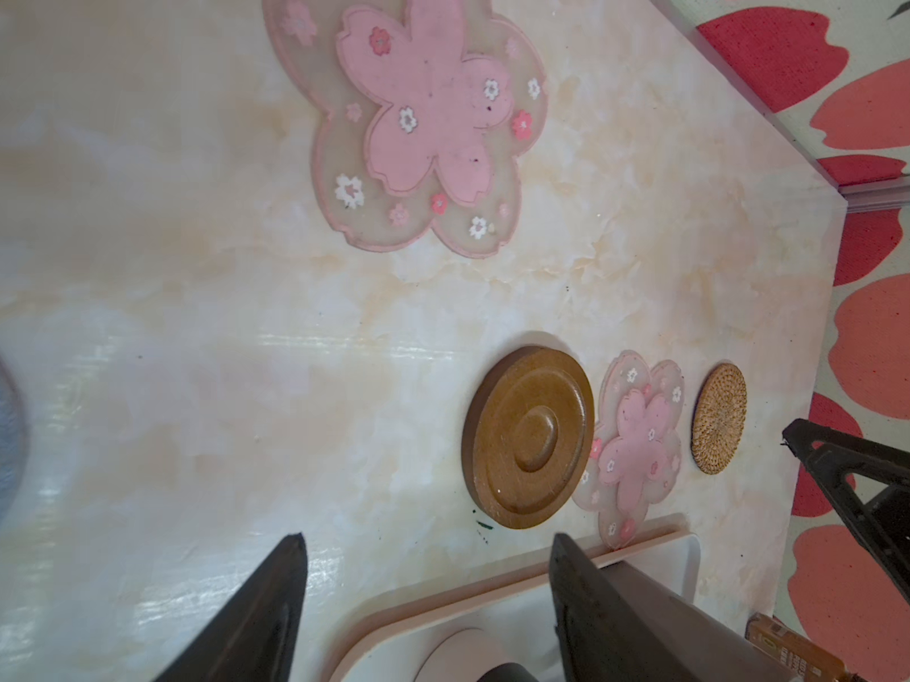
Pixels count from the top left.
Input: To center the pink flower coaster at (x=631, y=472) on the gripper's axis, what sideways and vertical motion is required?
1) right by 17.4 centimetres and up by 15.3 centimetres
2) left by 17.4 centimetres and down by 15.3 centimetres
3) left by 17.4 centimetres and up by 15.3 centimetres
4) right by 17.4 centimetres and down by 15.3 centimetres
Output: 4
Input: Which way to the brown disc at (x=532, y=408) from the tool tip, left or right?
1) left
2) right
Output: 2
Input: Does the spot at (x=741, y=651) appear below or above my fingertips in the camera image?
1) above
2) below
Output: 2
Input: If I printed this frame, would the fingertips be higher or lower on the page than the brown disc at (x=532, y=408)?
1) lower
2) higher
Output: 1
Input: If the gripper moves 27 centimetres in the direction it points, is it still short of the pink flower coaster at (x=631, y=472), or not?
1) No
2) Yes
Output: 1
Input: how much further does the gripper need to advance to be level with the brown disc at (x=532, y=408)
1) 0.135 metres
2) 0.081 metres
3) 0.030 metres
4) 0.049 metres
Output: 1
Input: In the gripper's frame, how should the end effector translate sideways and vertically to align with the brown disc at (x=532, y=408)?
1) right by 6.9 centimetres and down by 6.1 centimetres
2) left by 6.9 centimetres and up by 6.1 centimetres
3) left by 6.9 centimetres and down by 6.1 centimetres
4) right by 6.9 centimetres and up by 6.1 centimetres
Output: 1
